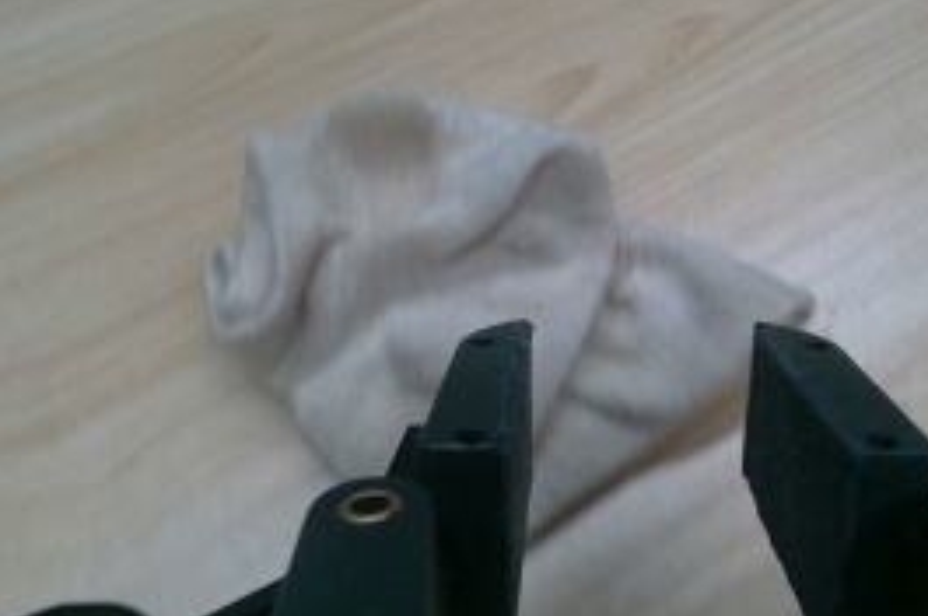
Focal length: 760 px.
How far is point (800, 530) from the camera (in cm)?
8.4
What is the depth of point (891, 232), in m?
0.17
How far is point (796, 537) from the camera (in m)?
0.09
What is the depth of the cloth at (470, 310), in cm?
14.0
